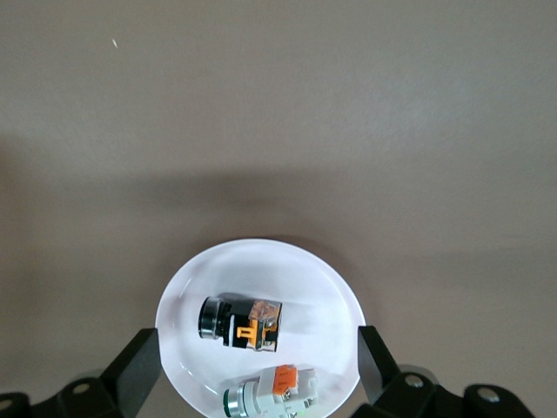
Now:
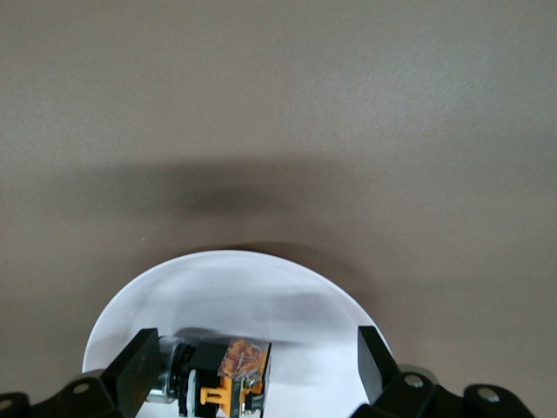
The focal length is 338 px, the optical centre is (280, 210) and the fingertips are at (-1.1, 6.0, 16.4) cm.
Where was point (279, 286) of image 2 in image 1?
[289, 264]
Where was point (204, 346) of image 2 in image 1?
[238, 303]
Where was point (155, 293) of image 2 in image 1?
[204, 269]
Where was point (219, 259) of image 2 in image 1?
[248, 245]
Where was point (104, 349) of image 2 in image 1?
[169, 305]
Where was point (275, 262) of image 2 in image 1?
[287, 248]
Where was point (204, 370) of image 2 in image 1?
[239, 315]
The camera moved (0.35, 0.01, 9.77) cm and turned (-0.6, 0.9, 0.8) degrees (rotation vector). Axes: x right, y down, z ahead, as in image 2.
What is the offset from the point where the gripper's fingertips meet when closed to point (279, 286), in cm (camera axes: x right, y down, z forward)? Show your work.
In image 1: (289, 264)
Lens distortion: small
Without the rotation = (289, 264) rotated by (0.6, -0.9, -0.8) degrees = (284, 260)
Shift in y = 260 - 286 = -26 px
Pixels from centre = 260 - 210 = 50 px
Depth = (focal length * move down - pixels from centre * move ahead) / shift = (338 * 0.01 - 50 * 9.77) / (-26) = (3.38 - 488.5) / (-26) = -485.12 / (-26) = 18.7 cm
Right of the camera = (x - centre x) * depth / focal length = (279 - 280) * 18.7 / 338 = -0.1 cm
Down from the camera = (y - centre y) * depth / focal length = (286 - 210) * 18.7 / 338 = 4.2 cm
Offset = (right, down, depth) - fingertips = (-0.1, 4.2, 18.7) - (-1.1, 6.0, 16.4) = (1.0, -1.8, 2.3) cm
Would closing now pinch that exact spot? no
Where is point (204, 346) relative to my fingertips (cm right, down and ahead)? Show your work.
In image 1: (238, 303)
Lens distortion: small
Without the rotation = (238, 303) rotated by (0.6, -0.9, -0.8) degrees = (234, 300)
Shift in y = 300 - 346 = -46 px
Pixels from centre = 300 - 210 = 90 px
Depth = (focal length * move down - pixels from centre * move ahead) / shift = (338 * 0.01 - 90 * 9.77) / (-46) = (3.38 - 879.3) / (-46) = -875.92 / (-46) = 19.0 cm
Right of the camera = (x - centre x) * depth / focal length = (204 - 280) * 19.0 / 338 = -4.3 cm
Down from the camera = (y - centre y) * depth / focal length = (346 - 210) * 19.0 / 338 = 7.6 cm
Offset = (right, down, depth) - fingertips = (-4.3, 7.6, 19.0) - (-1.1, 6.0, 16.4) = (-3.2, 1.6, 2.6) cm
Would closing now pinch that exact spot? no
